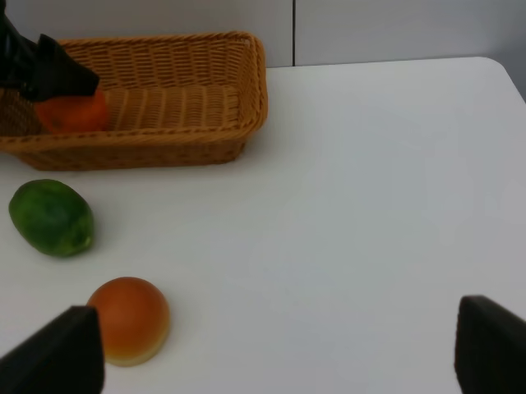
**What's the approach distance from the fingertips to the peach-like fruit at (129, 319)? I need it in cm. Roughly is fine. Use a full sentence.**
Looking down the gripper's axis, the fingertips are behind the peach-like fruit at (129, 319) by 21 cm.

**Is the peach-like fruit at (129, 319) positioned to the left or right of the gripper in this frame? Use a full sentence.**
For alignment with the peach-like fruit at (129, 319), the direction of travel is left.

